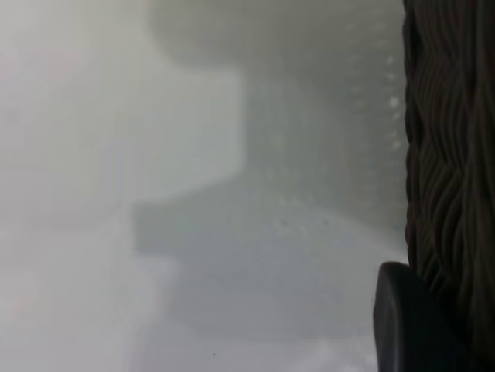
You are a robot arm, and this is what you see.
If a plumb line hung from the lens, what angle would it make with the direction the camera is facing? 11 degrees
